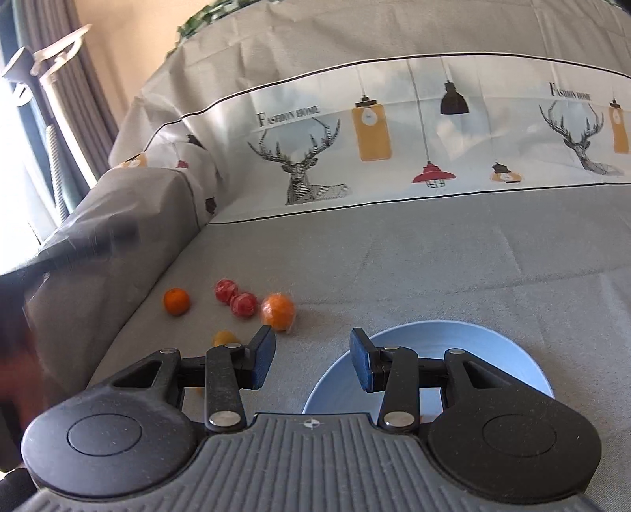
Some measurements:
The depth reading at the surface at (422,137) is 49.8 cm.
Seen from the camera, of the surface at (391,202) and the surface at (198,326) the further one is the surface at (391,202).
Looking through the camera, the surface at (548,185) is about 38.0 cm away.
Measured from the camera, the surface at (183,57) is 51.5 cm away.
